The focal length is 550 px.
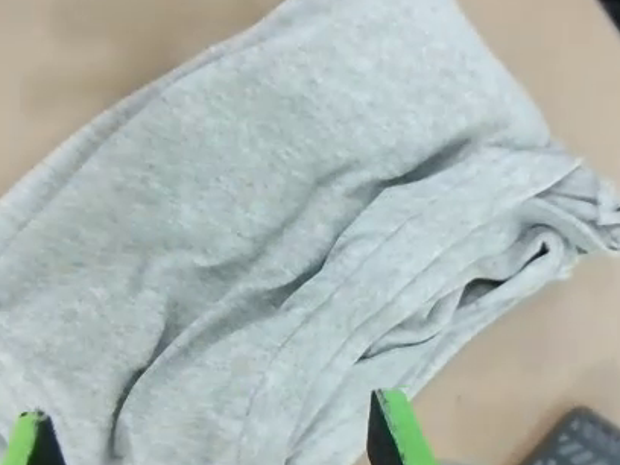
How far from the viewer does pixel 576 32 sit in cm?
24.7

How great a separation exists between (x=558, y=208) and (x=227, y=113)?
131 millimetres

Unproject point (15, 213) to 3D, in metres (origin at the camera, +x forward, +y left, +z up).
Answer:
(0.188, 0.110, 0.009)

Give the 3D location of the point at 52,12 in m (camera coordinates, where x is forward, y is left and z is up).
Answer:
(0.188, 0.099, 0.087)

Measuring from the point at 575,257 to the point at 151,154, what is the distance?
180 mm

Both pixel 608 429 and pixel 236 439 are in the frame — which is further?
pixel 608 429

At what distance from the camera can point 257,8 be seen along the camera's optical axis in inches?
8.22

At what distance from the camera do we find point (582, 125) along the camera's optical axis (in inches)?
10.15

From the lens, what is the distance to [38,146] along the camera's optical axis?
0.197 m

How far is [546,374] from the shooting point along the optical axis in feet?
0.927

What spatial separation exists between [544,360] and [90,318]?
0.761ft

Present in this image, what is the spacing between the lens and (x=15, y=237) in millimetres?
186

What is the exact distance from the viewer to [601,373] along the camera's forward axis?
11.63 inches

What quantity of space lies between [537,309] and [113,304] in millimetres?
207

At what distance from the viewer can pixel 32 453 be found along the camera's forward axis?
0.347 feet

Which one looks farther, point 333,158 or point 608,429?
point 608,429

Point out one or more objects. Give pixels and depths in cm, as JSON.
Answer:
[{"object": "light grey garment", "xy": [265, 295], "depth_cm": 20.4}]

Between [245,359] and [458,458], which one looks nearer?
[245,359]
